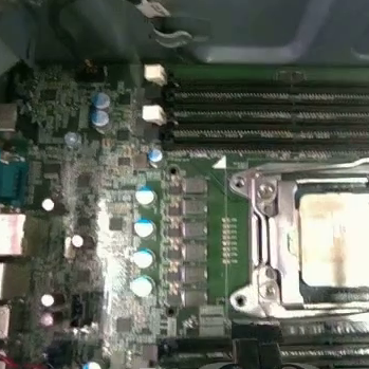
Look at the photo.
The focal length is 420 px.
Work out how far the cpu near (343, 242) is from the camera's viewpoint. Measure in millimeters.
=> 191 mm or so.
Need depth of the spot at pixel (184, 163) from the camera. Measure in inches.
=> Estimated at 8.3 in.
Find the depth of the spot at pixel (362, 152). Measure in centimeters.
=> That's 20.6 cm.
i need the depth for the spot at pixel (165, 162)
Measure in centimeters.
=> 21.2 cm or so.
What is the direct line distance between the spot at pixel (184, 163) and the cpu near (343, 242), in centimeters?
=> Best guess: 8.6 cm.
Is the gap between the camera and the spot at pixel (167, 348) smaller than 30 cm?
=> Yes
